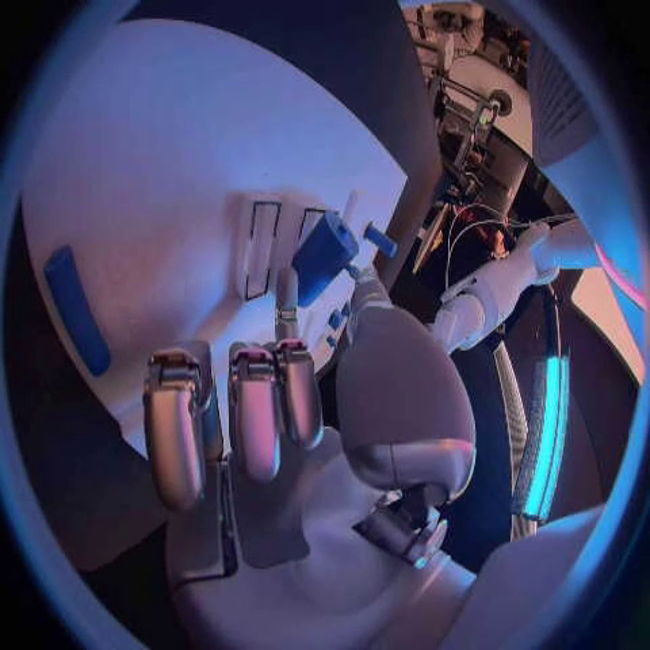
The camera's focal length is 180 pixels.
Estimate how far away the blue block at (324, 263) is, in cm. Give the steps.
Real span ≈ 3.0 cm
Edge pixels: (300, 245), (338, 274)
Apparent span = sqrt((338 - 300)^2 + (274 - 245)^2) = 48 px
Distance from the camera = focal length * real span / apparent span = 180 * 3.0 / 48 = 11.2 cm
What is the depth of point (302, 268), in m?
0.122
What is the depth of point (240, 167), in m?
0.076
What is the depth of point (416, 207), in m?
0.379
